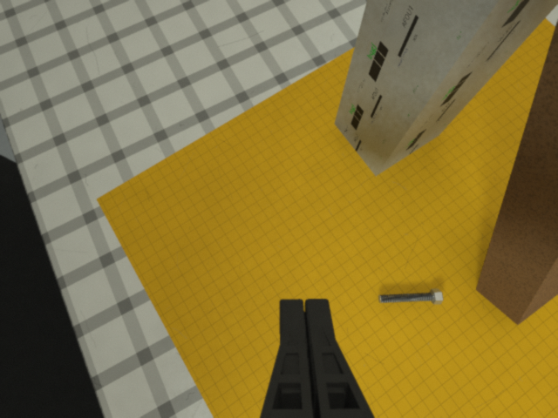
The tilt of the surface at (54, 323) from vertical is 0°.
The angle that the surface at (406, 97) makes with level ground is 90°.
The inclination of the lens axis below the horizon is 74°.
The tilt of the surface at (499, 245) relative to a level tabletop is 90°.
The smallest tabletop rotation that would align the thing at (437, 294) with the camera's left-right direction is 2°.
